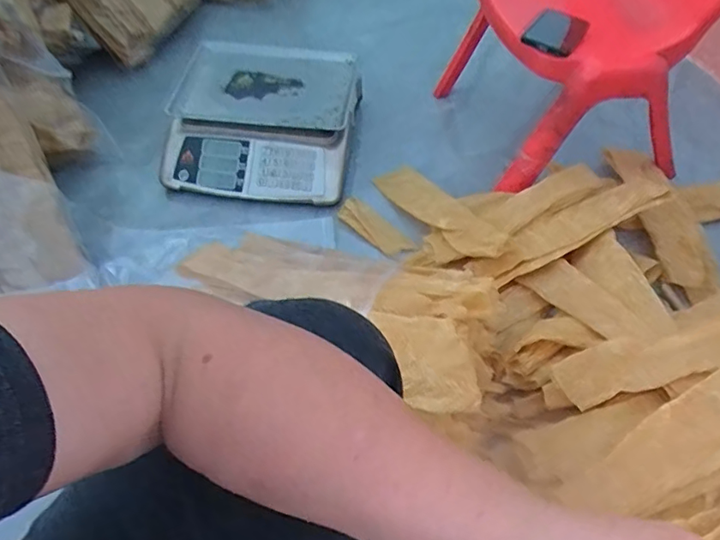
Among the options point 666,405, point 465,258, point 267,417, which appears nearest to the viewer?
point 267,417

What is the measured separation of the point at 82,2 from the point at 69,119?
0.215m

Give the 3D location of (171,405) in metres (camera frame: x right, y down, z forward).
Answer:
(-0.093, 0.067, 0.269)

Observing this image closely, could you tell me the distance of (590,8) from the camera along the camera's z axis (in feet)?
3.254

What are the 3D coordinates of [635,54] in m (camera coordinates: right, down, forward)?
(0.444, -0.347, 0.882)

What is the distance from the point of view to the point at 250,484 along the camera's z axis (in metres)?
0.270

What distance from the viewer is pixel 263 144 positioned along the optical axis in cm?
100.1

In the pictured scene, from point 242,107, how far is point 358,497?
939 mm

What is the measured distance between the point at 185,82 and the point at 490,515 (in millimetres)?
1073

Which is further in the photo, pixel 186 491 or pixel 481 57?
pixel 481 57

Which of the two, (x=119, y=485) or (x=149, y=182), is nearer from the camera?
(x=119, y=485)

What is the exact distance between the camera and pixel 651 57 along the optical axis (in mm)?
868

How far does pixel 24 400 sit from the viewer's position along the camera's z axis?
0.204m

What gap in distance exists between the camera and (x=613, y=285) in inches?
31.39

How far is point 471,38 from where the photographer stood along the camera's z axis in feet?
3.653

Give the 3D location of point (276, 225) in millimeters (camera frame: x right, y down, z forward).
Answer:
(-152, -80, 995)

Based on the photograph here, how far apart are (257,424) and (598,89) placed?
0.803 meters

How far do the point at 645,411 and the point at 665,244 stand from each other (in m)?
0.363

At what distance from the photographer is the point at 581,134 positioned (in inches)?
42.20

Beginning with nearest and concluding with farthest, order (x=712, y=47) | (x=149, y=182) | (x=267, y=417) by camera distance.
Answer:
(x=267, y=417) → (x=149, y=182) → (x=712, y=47)

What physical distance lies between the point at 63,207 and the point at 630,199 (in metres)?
0.930

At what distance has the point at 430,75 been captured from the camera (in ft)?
4.120

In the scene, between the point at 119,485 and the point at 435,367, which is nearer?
the point at 119,485
